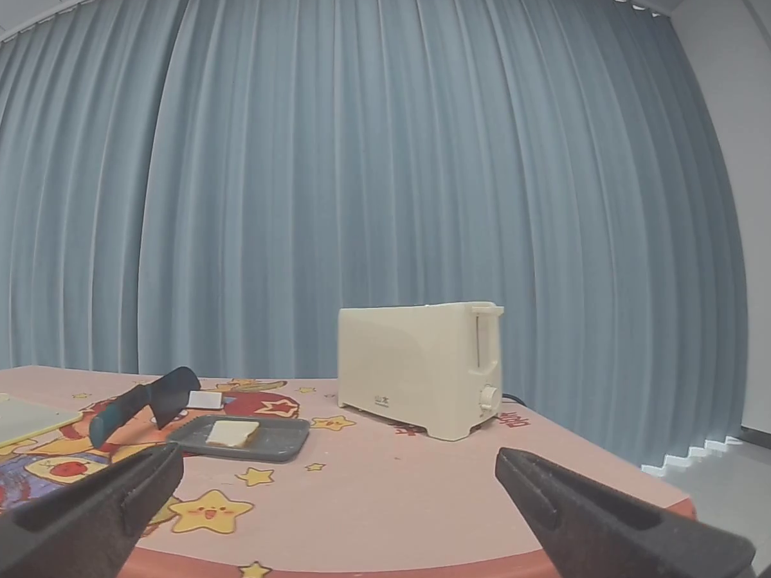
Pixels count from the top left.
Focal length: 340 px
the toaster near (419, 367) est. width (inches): 5.9
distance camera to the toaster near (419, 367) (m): 0.394
